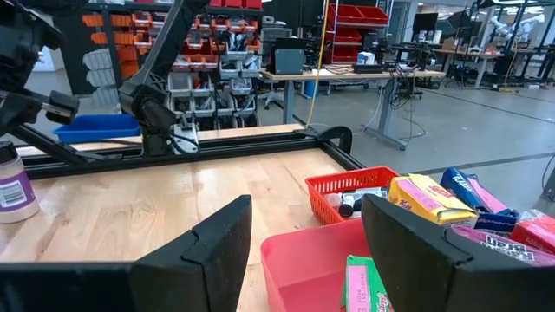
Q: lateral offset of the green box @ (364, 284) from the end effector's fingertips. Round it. Just about 4 centimetres to the right.
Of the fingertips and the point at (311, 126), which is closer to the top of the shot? The point at (311, 126) is nearer the top of the shot than the fingertips.
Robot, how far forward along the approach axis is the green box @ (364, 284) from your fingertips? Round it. The green box @ (364, 284) is 4 centimetres ahead.
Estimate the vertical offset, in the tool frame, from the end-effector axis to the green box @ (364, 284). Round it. The gripper should go 8 centimetres down.
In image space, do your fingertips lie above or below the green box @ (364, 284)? The fingertips appear above the green box @ (364, 284) in the 2D image.
